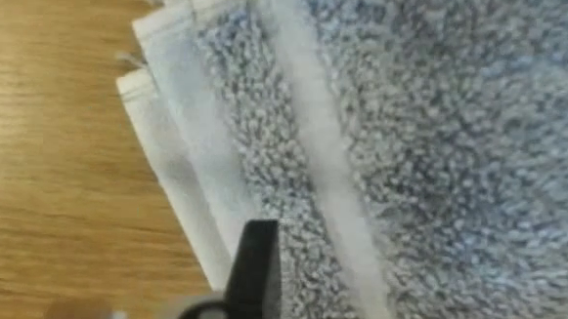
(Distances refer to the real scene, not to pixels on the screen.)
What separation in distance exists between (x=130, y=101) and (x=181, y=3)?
0.030 meters

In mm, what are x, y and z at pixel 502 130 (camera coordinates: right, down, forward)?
(54, -7, 172)

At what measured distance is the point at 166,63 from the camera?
0.187 m

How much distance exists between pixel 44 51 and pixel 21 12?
0.011 m

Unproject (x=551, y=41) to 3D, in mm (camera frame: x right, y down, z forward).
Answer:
(63, -28, 163)

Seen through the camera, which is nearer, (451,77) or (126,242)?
(451,77)

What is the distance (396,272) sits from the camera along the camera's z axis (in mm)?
191

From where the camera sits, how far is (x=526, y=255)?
18.1cm

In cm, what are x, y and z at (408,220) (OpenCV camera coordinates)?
(3.3, 1.6, 18.6)

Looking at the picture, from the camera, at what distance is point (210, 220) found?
199 mm

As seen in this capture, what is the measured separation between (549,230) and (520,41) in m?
0.050

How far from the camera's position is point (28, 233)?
215mm

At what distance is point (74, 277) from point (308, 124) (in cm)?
8.6

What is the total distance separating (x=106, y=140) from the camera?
19.9 cm

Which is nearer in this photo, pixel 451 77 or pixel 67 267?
pixel 451 77

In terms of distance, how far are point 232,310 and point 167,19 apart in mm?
91

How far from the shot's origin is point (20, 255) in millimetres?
218

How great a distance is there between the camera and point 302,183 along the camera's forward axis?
0.189 metres

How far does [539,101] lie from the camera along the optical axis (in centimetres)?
16.8

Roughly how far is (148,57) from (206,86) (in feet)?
0.055

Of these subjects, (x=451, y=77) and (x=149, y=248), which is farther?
(x=149, y=248)
